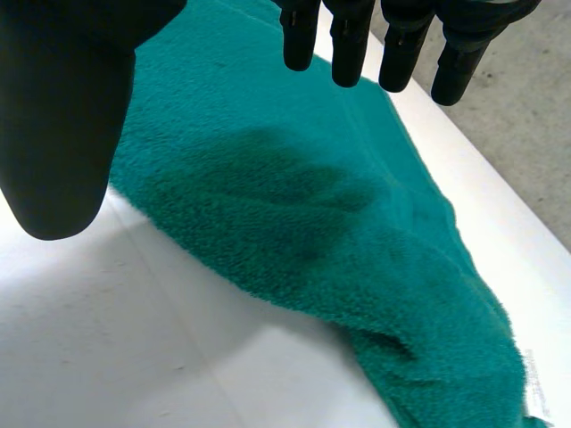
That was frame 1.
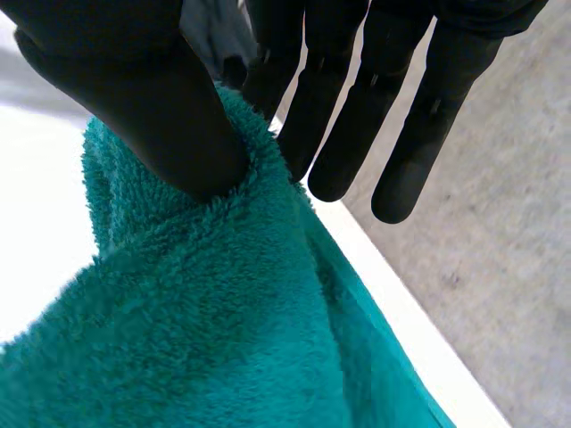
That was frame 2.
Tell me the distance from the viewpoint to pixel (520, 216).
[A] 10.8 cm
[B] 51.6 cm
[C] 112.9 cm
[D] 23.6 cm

B

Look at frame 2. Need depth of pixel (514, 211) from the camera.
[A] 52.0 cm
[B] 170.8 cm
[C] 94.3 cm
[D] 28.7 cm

A

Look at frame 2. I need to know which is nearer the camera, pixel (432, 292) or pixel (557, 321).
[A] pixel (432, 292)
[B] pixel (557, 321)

B

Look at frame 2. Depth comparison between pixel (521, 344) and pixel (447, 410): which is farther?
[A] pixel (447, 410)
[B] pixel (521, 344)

B

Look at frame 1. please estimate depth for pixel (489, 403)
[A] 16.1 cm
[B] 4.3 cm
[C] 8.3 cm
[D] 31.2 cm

A

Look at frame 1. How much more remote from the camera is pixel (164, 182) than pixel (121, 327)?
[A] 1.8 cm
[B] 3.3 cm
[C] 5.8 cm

B

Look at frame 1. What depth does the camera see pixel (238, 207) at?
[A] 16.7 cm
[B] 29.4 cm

A

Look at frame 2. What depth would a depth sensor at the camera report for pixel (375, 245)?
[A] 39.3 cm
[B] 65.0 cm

B

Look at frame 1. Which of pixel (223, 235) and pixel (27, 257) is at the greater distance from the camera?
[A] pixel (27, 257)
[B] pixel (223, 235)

B

